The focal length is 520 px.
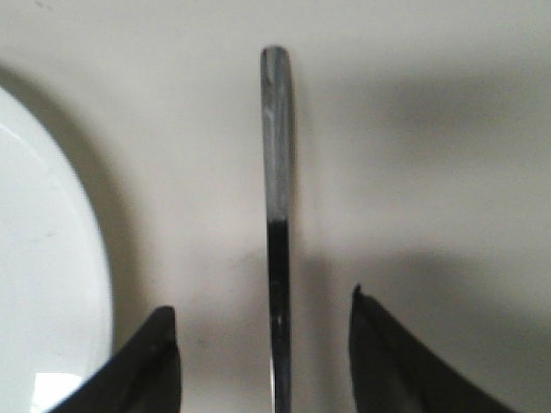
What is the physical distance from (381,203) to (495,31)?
0.209 ft

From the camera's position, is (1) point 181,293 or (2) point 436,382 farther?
(1) point 181,293

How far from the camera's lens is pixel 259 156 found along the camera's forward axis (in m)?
0.167

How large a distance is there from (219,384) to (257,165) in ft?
0.226

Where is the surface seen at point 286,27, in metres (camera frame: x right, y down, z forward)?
(0.003, -0.059, 0.170)

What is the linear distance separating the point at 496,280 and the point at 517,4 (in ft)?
0.278

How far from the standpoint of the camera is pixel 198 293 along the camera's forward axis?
6.47 inches

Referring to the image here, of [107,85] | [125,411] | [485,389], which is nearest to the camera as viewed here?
[125,411]

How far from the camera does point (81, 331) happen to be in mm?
161

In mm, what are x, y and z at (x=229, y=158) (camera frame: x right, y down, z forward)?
(-15, -16, 168)

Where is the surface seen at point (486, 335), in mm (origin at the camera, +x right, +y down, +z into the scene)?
(61, 37, 155)

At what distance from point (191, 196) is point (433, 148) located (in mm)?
78

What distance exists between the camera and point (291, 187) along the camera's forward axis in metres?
0.165

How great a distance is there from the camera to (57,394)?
16.3 cm

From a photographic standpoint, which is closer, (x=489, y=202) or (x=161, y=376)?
(x=161, y=376)

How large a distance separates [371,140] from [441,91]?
0.086 feet

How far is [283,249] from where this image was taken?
161 millimetres

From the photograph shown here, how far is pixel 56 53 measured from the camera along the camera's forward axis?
0.576ft

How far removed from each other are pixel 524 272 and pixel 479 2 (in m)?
0.084

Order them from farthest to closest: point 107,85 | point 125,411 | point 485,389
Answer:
point 107,85 > point 485,389 > point 125,411

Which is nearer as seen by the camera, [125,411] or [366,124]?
[125,411]

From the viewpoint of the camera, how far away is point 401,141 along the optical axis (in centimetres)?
16.3

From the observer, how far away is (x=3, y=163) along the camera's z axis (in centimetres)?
17.3
